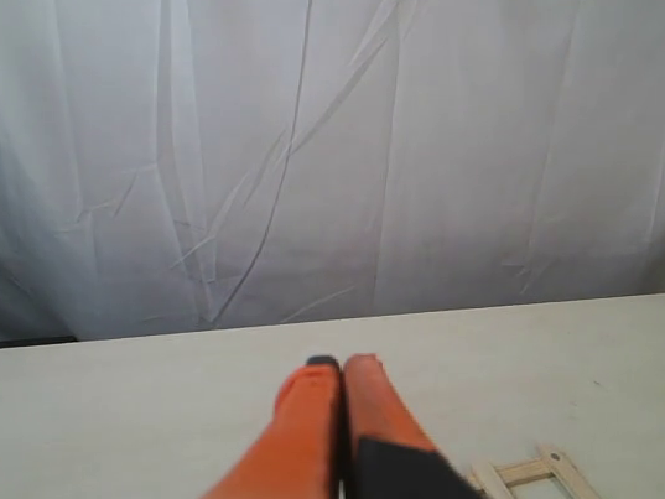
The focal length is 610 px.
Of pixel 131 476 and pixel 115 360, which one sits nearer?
pixel 131 476

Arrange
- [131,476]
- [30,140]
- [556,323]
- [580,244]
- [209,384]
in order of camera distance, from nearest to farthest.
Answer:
[131,476] < [209,384] < [30,140] < [556,323] < [580,244]

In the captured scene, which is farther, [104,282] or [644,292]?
[644,292]

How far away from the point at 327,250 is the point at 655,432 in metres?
0.47

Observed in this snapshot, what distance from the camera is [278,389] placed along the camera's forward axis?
2.143ft

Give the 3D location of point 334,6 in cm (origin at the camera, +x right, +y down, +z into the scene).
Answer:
(0.3, -28.8, 72.1)

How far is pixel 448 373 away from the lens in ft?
2.30

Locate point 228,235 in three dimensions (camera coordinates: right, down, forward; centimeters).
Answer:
(-14.4, -1.9, 84.6)

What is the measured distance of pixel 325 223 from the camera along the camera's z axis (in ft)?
2.84

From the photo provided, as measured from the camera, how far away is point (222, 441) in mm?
576

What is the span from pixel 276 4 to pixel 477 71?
0.910 feet

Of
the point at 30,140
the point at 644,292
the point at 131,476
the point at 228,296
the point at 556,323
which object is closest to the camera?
the point at 131,476

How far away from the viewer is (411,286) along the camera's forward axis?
0.95 m

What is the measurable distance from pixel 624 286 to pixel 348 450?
1079 millimetres

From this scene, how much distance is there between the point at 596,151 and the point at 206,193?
576 millimetres

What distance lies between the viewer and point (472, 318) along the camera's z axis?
0.82m

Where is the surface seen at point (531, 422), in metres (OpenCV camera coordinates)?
(0.205, 0.178, 0.632)

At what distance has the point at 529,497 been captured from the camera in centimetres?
53.5

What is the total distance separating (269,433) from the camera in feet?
0.28

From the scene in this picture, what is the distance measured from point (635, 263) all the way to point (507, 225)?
270mm

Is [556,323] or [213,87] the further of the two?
[556,323]

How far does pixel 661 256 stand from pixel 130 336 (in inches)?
34.44

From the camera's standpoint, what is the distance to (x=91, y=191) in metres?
0.78
